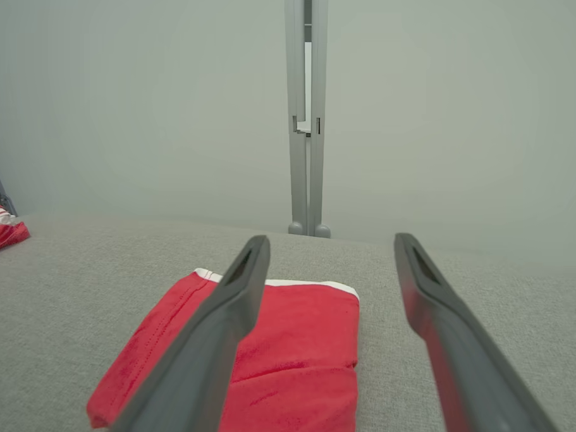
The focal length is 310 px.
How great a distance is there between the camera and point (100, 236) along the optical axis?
48.8cm

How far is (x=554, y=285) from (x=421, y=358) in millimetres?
237

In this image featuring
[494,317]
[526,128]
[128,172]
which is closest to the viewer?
[494,317]

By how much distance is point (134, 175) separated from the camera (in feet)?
2.92

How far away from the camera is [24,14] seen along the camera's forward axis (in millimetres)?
786

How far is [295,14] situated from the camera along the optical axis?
0.62 metres

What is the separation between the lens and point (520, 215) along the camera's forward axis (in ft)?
2.09

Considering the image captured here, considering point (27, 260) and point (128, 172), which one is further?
point (128, 172)

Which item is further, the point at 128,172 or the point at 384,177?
the point at 128,172

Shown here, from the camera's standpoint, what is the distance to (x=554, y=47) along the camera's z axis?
0.50 meters

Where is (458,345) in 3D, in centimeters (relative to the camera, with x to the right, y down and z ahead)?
(3.7, 2.8, 6.4)

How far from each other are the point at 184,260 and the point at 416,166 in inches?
20.06

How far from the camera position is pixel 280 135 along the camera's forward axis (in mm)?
725

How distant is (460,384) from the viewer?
0.190 feet

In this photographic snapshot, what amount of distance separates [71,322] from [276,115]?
544mm

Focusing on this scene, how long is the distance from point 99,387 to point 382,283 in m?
0.28

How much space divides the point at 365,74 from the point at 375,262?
410mm

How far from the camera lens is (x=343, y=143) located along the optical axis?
2.265 ft

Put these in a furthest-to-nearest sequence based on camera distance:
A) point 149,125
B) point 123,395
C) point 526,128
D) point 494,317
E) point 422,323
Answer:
point 149,125, point 526,128, point 494,317, point 123,395, point 422,323

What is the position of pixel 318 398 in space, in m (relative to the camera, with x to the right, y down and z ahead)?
(0.020, 0.118, 0.198)

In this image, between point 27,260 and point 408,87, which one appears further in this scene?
point 408,87

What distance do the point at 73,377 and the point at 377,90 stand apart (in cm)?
64.0

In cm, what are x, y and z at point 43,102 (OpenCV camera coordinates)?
(-65.0, -30.4, 87.7)
